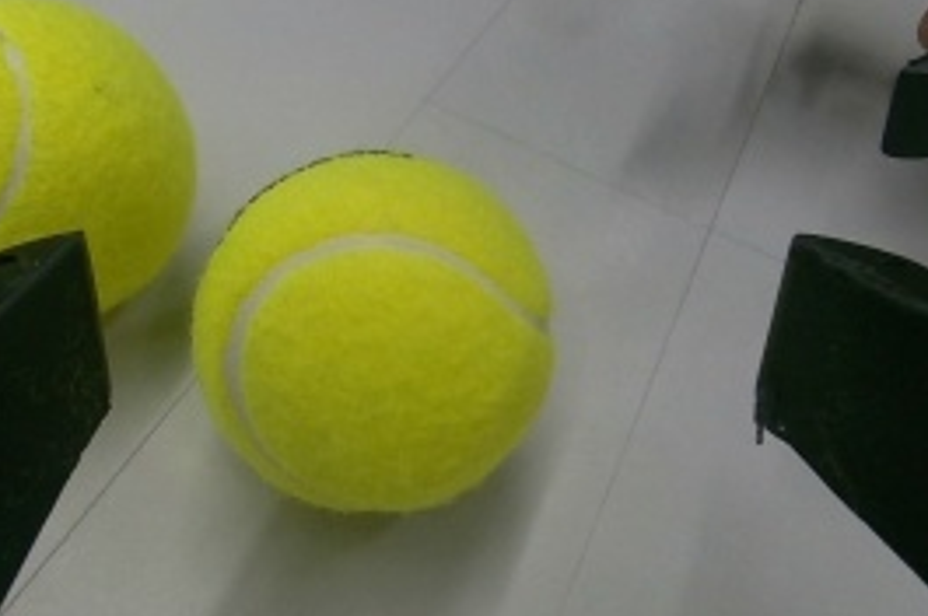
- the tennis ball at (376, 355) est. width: 0.06 metres
